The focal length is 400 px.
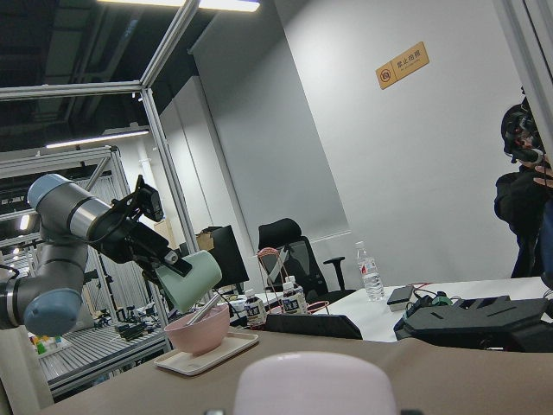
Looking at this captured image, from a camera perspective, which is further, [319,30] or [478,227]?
[319,30]

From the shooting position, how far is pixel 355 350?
2.607ft

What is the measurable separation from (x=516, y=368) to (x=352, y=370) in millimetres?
533

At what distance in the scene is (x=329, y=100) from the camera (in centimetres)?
329.6

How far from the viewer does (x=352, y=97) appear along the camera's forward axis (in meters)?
3.110

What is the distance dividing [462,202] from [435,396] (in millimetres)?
2306

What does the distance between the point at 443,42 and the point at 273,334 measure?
2202mm

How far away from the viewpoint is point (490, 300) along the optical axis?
0.777 meters

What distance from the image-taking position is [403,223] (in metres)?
2.993

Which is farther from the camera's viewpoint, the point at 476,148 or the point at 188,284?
the point at 476,148

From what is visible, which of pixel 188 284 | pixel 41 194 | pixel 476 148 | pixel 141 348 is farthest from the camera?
pixel 476 148

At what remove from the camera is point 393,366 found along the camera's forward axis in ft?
2.181

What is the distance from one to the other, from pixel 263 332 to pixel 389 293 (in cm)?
63.1

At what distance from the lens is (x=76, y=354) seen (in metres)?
2.056

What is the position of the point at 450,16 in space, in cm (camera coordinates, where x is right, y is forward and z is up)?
(105.1, 242.1, 115.0)

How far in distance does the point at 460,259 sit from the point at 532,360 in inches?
91.88

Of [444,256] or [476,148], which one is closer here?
[476,148]

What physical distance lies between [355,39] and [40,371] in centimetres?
281.0

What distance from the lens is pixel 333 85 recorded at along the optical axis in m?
3.230

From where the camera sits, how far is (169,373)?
1.058 metres

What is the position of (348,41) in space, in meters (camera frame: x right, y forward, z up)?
(0.539, 3.030, 1.246)

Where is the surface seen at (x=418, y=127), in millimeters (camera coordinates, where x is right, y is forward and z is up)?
(964, 2730, 537)

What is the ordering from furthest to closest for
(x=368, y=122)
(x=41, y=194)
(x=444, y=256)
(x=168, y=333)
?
(x=368, y=122)
(x=444, y=256)
(x=168, y=333)
(x=41, y=194)
